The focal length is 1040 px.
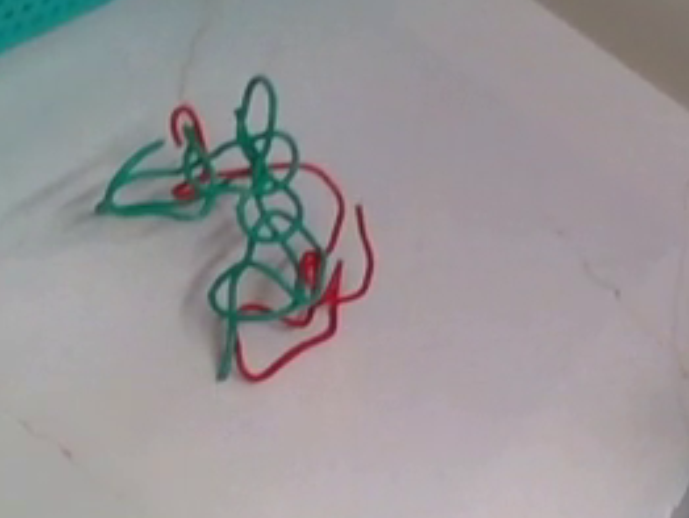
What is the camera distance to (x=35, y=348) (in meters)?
0.369

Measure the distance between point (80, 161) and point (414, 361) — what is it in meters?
0.160

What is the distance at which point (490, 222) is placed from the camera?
1.637ft

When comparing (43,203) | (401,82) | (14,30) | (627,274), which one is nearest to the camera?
(43,203)

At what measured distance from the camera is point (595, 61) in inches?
24.91

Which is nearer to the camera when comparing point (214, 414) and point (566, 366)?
point (214, 414)

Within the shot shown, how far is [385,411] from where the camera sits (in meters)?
0.404

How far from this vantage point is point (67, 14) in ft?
1.527

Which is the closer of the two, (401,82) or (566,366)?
(566,366)

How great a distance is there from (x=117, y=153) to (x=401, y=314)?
137mm

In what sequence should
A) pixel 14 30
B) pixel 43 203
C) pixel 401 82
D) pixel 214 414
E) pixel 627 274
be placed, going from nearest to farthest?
pixel 214 414, pixel 43 203, pixel 14 30, pixel 627 274, pixel 401 82

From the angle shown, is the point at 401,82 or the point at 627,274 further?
the point at 401,82

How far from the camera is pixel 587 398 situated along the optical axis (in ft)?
1.463

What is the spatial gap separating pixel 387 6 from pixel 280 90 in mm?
116

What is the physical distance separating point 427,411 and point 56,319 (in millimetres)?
146

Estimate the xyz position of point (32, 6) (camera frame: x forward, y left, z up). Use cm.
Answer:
(43.1, 12.6, 10.3)

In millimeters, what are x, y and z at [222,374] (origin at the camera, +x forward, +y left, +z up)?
(387, 45, -43)

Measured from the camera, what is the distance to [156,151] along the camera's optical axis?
45.1 cm

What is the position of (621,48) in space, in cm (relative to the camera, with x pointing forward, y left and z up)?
(71.4, -19.4, 14.6)

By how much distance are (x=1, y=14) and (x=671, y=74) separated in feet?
1.512

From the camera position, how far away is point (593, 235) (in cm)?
52.1

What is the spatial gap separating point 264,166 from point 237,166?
31 mm

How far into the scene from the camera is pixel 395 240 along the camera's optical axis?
468 millimetres
